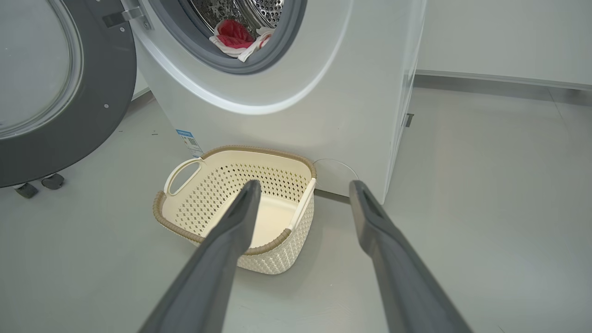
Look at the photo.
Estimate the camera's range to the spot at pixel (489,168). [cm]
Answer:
Close to 51 centimetres.
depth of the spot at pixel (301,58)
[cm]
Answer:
About 35 centimetres.
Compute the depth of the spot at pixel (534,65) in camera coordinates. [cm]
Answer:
Approximately 60 centimetres.
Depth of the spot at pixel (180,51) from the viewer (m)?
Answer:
Close to 0.44 metres.
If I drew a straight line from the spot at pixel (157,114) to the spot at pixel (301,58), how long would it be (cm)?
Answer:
Straight line: 97 centimetres.
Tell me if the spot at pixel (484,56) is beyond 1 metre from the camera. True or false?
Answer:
False.
